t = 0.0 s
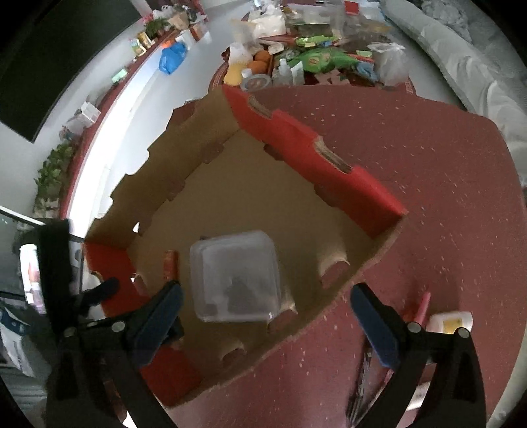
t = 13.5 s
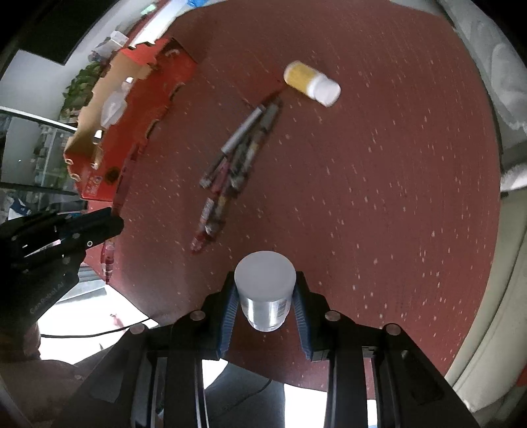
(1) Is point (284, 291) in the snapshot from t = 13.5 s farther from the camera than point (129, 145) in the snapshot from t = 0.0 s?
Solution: no
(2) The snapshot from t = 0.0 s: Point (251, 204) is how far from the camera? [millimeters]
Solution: about 267 millimetres
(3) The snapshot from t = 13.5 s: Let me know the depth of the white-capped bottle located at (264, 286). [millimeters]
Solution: about 99 millimetres
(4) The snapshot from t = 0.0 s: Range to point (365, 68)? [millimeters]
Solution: about 460 millimetres
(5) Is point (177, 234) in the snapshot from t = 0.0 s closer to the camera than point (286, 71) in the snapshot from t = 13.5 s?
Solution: no
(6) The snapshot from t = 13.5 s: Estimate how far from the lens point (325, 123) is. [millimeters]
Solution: about 212 millimetres
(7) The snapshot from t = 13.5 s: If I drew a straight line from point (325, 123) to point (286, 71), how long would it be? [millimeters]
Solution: about 80 millimetres
